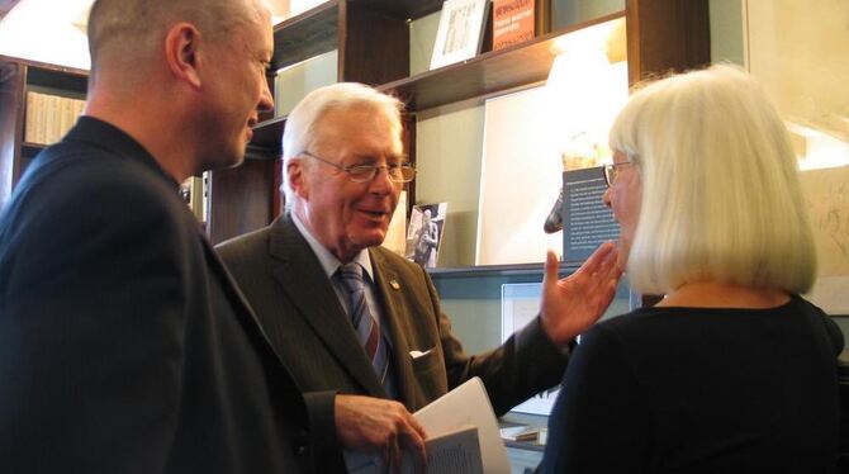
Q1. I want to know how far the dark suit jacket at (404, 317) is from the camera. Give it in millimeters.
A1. 1690 millimeters

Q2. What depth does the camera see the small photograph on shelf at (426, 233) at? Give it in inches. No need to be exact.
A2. 90 inches

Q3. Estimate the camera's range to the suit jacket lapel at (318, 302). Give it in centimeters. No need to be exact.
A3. 158 centimeters

